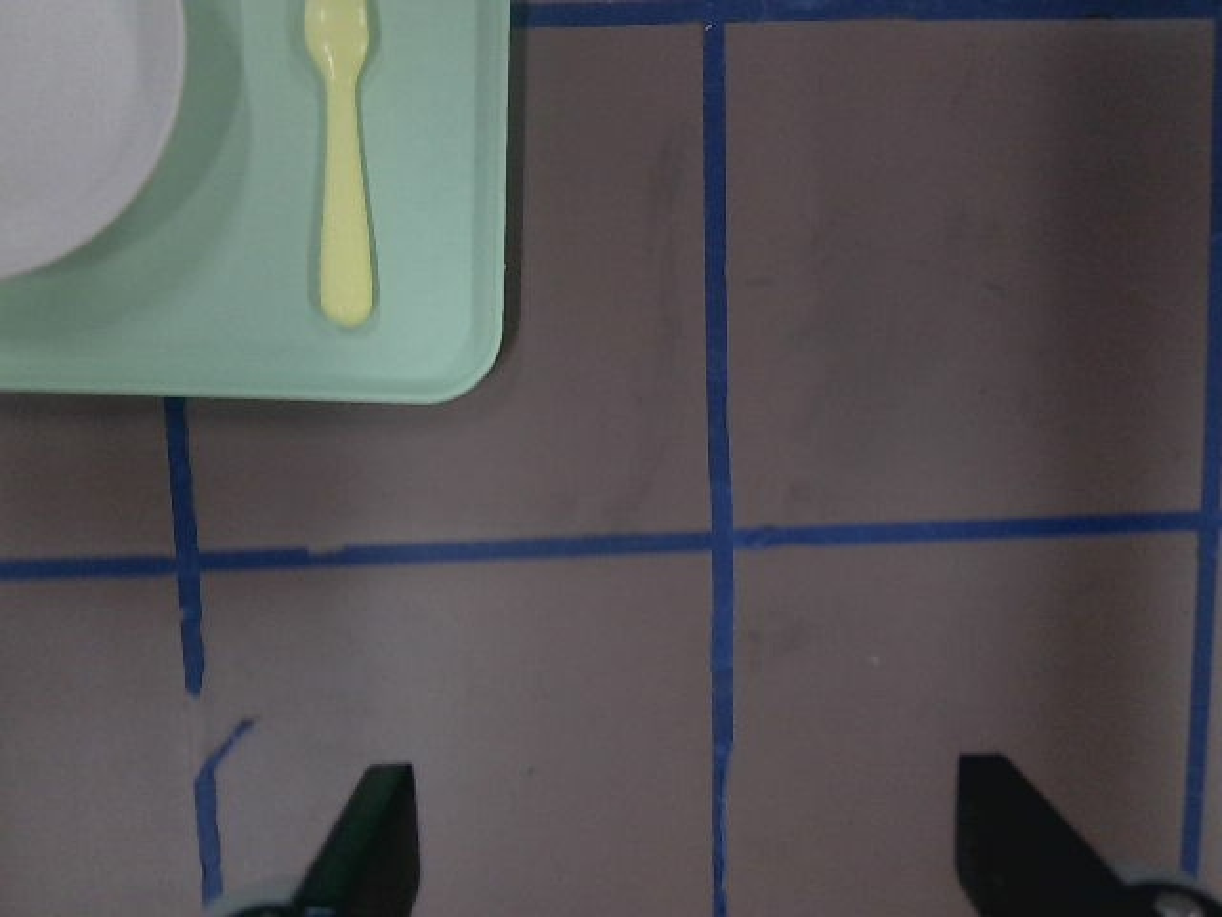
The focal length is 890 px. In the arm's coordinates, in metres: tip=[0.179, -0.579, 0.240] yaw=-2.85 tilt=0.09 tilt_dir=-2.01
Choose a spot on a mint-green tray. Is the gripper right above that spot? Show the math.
Mint-green tray: at (193, 297)
Going straight down, the gripper lands at: (615, 568)
Gap right in the picture ≈ -0.177 m
Gap up in the picture ≈ 0.123 m
Picture right, in the arm's axes = (cos(yaw), sin(yaw)) = (cos(-2.85), sin(-2.85)) = (-0.958, -0.287)
Picture up, in the arm's axes = (-sin(yaw), cos(yaw)) = (0.287, -0.958)
Move = gap right × picture right + gap up × picture up = -0.177 × (-0.958, -0.287) + 0.123 × (0.287, -0.958) = (0.205, -0.067) m
Target = tip + move = (0.179, -0.579) + (0.205, -0.067) = (0.384, -0.646) m
Distance to move = √(0.205² + (-0.067)²) = 0.216 m
Lined up (within 0.02 m)? 0.216 ≥ 0.02, so no
